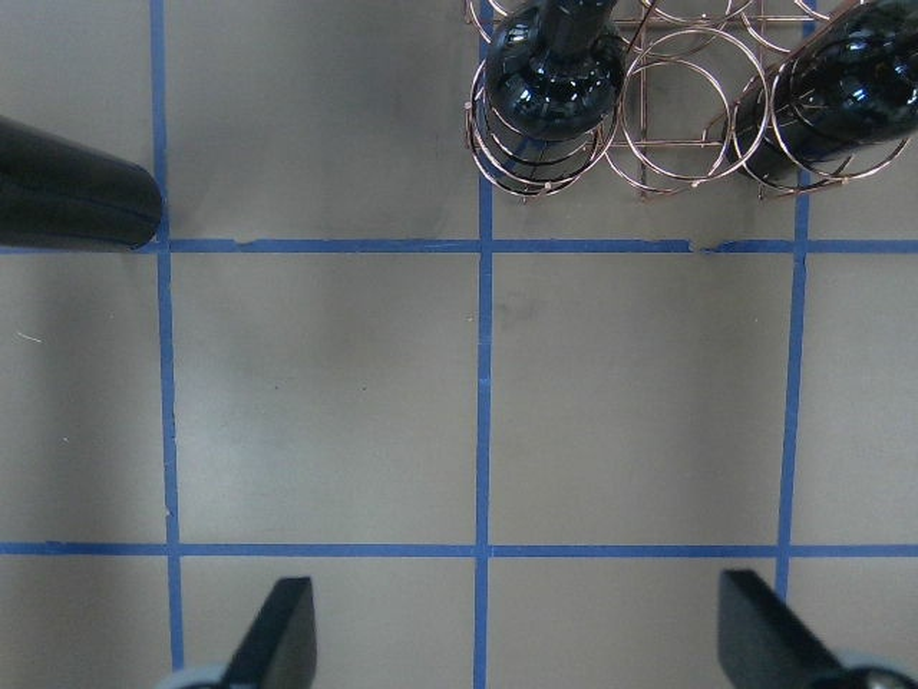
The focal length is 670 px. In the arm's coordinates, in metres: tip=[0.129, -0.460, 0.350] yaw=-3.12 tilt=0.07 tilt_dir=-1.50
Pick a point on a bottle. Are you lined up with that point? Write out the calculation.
Bottle: pixel (846, 89)
Spot straight below the gripper: (481, 400)
Error right in the picture ≈ 0.185 m
Error up in the picture ≈ 0.176 m
Picture right, in the arm's axes = (cos(yaw), sin(yaw)) = (cos(-3.12), sin(-3.12)) = (-1.000, -0.022)
Picture up, in the arm's axes = (-sin(yaw), cos(yaw)) = (0.022, -1.000)
Move = error right × picture right + error up × picture up = 0.185 × (-1.000, -0.022) + 0.176 × (0.022, -1.000) = (-0.181, -0.180) m
New position = tip + move = (0.129, -0.460) + (-0.181, -0.180) = (-0.052, -0.640) m
Length of the move = √((-0.181)² + (-0.180)²) = 0.255 m
Lined up (within 0.02 m)? 0.255 ≥ 0.02, so no
